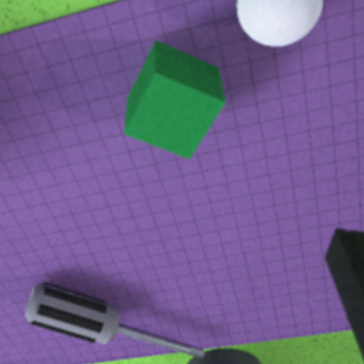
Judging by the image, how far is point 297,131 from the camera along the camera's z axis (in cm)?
23.8

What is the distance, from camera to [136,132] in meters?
0.200

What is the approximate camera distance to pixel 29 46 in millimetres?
206

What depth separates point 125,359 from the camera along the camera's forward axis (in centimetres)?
35.1

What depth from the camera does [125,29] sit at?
0.669ft

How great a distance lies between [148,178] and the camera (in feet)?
0.827
